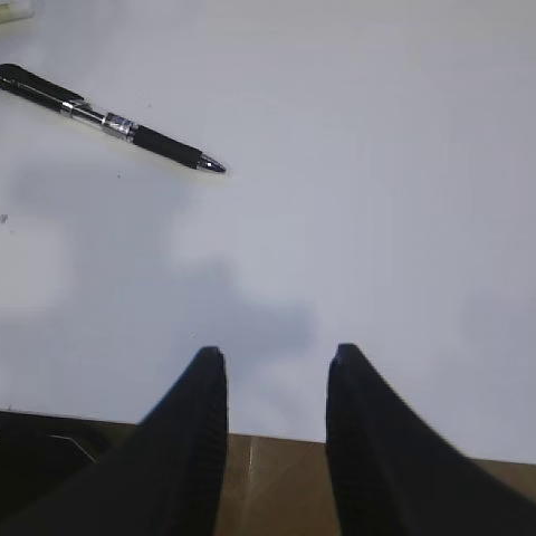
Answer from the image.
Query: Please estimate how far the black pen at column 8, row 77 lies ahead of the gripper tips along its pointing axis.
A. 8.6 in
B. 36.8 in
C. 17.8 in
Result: A
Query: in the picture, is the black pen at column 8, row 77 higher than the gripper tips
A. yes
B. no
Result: A
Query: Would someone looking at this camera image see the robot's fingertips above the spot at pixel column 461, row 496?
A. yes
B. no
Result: A
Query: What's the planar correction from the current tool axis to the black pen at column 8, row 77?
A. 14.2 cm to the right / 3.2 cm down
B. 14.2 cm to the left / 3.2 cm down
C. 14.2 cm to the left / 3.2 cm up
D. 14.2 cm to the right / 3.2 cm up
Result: C
